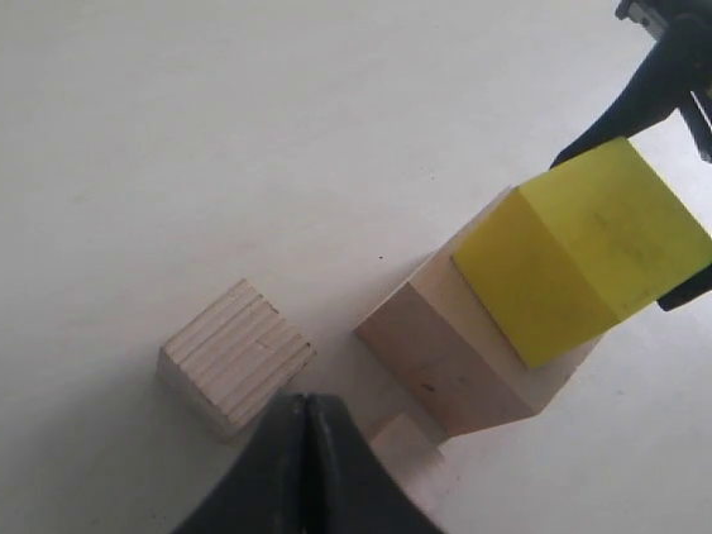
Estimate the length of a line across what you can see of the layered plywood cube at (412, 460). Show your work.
True size ≈ 4.1 cm
Edge pixels: (382, 422), (441, 495)
Size in the image = √((441 - 382)² + (495 - 422)²) = 94 px
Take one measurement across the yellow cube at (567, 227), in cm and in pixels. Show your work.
True size ≈ 5.7 cm
Edge pixels: (534, 178), (626, 316)
Size in the image = √((626 - 534)² + (316 - 178)²) = 166 px
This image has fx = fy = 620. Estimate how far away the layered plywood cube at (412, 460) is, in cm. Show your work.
Distance from the camera = focal length × true size / size in the image = 620 × 4.1 / 94 = 27.0 cm
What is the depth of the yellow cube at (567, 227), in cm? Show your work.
Distance from the camera = focal length × true size / size in the image = 620 × 5.7 / 166 = 21.3 cm
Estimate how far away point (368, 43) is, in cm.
42.1
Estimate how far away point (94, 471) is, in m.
0.284
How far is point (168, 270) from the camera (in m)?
0.327
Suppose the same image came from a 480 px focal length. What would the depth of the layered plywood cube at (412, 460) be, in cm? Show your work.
Distance from the camera = focal length × true size / size in the image = 480 × 4.1 / 94 = 20.9 cm
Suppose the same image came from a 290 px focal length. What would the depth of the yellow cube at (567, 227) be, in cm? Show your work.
Distance from the camera = focal length × true size / size in the image = 290 × 5.7 / 166 = 10.0 cm
